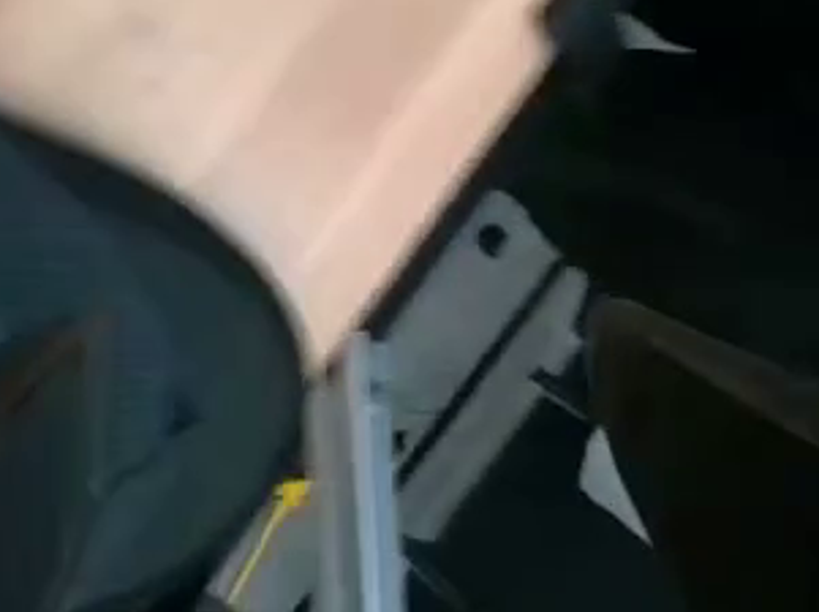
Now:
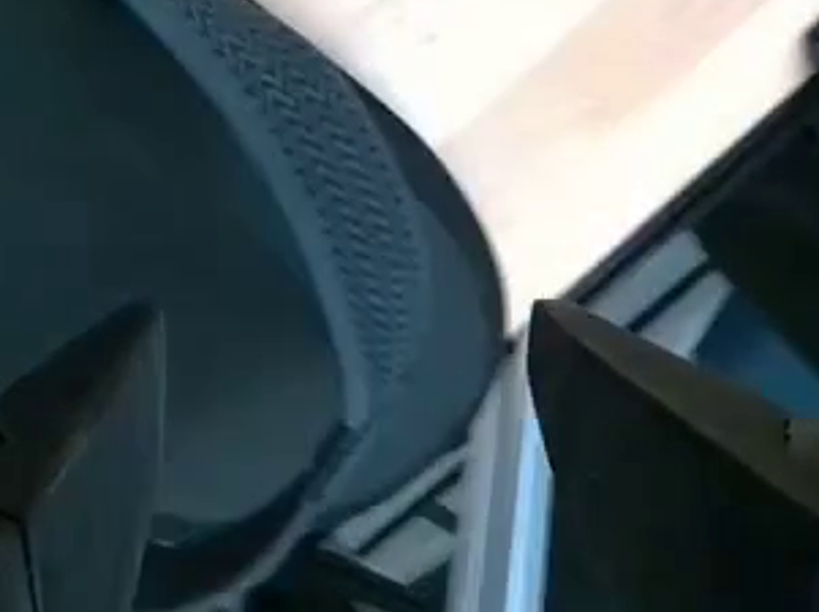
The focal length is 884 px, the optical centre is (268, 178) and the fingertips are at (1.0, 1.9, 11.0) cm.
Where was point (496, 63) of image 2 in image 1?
[233, 95]
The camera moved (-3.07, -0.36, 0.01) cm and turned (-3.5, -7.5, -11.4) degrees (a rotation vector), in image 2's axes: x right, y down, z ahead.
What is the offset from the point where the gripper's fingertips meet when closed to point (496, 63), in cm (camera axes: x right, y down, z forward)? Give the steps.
Same point in image 1: (233, 95)
Lens distortion: small
Corrected for the turn = (233, 95) rotated by (3.5, 7.5, 11.4) degrees = (371, 46)
Shift in x = 371 - 496 = -125 px
Pixels from centre = 371 - 268 = 103 px
Depth = (focal length * move right - pixels from centre * move ahead) / shift = (884 * (-3.07) - 103 * 0.01) / (-125) = (-2713.88 - 1.03) / (-125) = -2714.91 / (-125) = 21.7 cm
Right of the camera = (x - centre x) * depth / focal length = (496 - 268) * 21.7 / 884 = 5.6 cm
Down from the camera = (y - centre y) * depth / focal length = (63 - 178) * 21.7 / 884 = -2.8 cm
From the fingertips = (right, down, depth) - fingertips = (5.6, -2.8, 21.7) - (1.0, 1.9, 11.0) = (4.6, -4.7, 10.7) cm
Between the fingers? no
